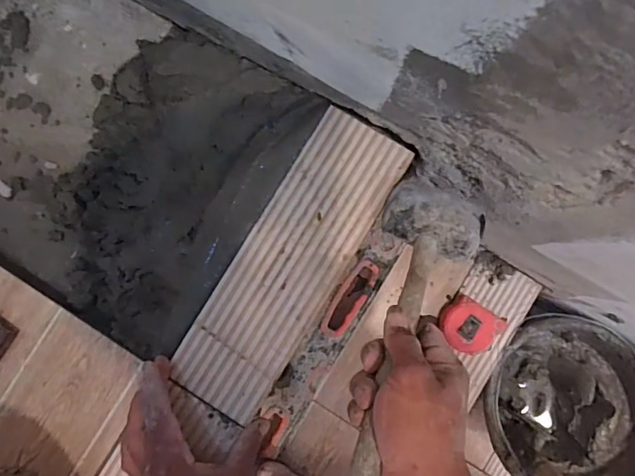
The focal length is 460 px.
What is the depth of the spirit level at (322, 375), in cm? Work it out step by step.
Edge pixels: (372, 245), (304, 475)
True size ≈ 34.9 cm
Size in the image = sqrt((372 - 304)^2 + (475 - 245)^2) = 240 px
Distance from the camera = focal length * true size / size in the image = 460 * 34.9 / 240 = 66.9 cm
